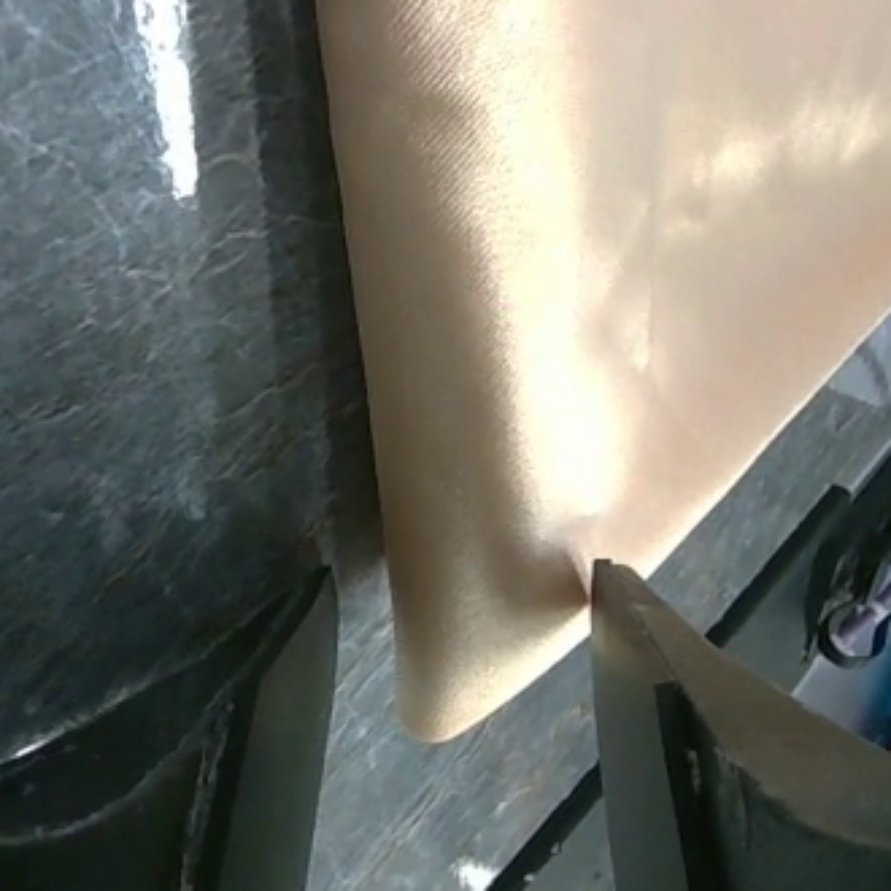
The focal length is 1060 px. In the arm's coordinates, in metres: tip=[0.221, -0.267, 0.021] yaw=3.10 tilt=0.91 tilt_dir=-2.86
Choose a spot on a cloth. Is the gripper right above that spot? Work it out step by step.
Cloth: at (654, 49)
Going straight down, the gripper lands at: (457, 590)
Error right in the image ≈ 0.055 m
Error up in the image ≈ 0.061 m
Image right, in the arm's axes = (cos(yaw), sin(yaw)) = (cos(3.10), sin(3.10)) = (-0.999, 0.042)
Image up, in the arm's axes = (-sin(yaw), cos(yaw)) = (-0.042, -0.999)
Move = error right × image right + error up × image up = 0.055 × (-0.999, 0.042) + 0.061 × (-0.042, -0.999) = (-0.058, -0.059) m
New position = tip + move = (0.221, -0.267) + (-0.058, -0.059) = (0.163, -0.326) m
Distance to move = √((-0.058)² + (-0.059)²) = 0.083 m
Lined up (within 0.02 m)? 0.083 ≥ 0.02, so no
